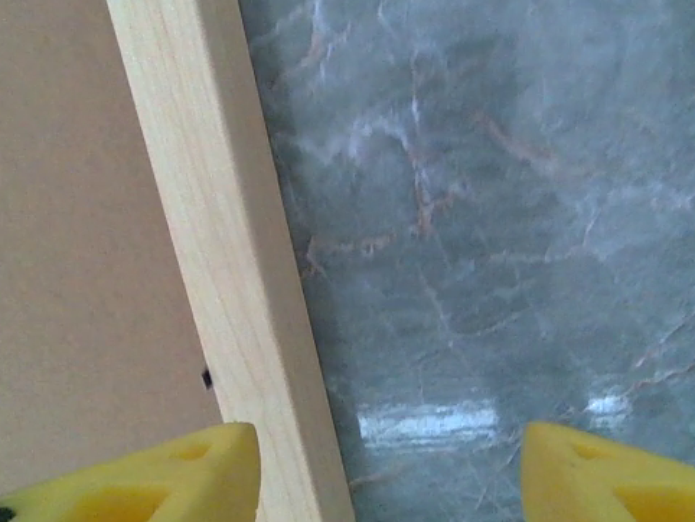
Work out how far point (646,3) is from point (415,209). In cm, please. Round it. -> 7 cm
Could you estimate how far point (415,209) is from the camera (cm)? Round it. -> 14 cm
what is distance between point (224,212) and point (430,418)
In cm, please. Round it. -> 8 cm
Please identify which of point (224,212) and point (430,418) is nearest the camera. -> point (224,212)
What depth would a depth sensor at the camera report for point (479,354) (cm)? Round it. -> 15 cm
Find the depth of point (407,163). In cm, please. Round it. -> 14 cm
